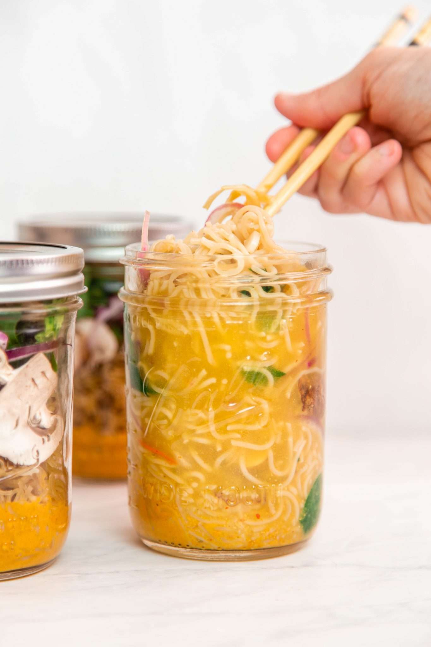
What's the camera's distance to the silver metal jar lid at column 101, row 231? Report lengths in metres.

Looks like 0.594 m.

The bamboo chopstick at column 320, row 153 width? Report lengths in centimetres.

roughly 0.7 cm

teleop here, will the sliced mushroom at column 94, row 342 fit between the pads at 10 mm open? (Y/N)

N

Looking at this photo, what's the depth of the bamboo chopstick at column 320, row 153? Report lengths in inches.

It's roughly 22.6 in from the lens.

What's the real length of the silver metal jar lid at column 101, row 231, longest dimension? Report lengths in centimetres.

I'd guess 8.6 cm.

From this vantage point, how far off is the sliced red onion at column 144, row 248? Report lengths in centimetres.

Around 51.6 cm.

